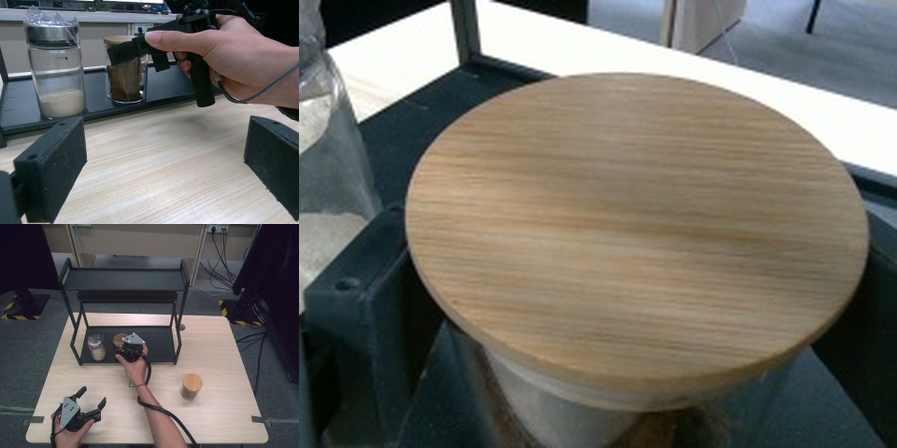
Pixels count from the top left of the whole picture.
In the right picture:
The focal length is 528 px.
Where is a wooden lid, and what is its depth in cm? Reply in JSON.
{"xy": [638, 216], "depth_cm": 7.4}
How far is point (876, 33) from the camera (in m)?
1.923
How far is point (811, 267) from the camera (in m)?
0.063
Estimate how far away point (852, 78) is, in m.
1.661
